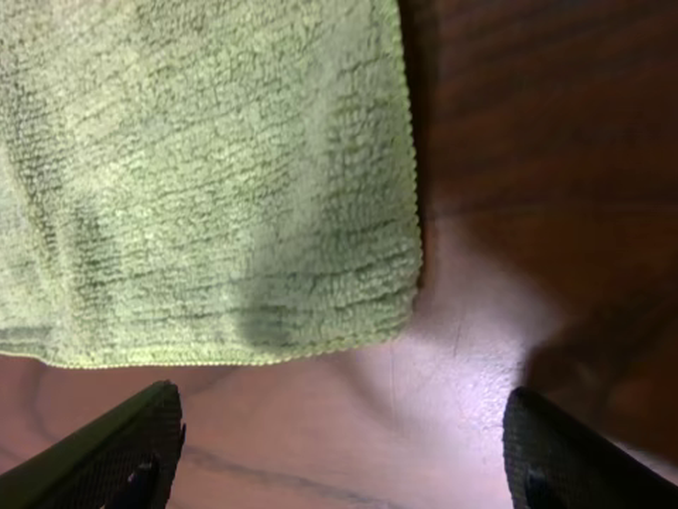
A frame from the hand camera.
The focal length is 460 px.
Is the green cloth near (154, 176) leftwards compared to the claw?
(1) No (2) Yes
2
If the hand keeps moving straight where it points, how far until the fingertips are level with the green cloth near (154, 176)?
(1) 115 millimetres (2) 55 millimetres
2
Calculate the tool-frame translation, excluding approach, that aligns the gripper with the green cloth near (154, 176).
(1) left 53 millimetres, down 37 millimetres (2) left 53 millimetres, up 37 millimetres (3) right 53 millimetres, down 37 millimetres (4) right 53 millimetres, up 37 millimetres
2
